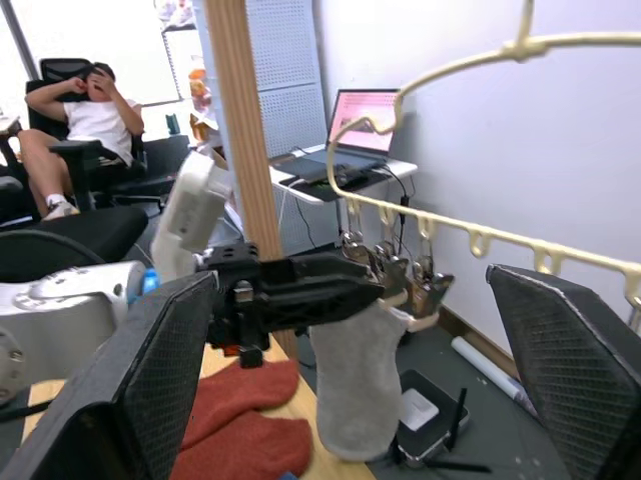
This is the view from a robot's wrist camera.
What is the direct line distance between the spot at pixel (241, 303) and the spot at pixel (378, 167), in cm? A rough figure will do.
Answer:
104
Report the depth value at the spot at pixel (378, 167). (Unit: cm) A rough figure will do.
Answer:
120
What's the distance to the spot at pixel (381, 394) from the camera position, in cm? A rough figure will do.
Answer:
34
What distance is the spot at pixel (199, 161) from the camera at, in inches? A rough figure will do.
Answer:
8
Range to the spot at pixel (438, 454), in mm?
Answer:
919
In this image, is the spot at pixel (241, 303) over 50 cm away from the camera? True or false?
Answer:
false
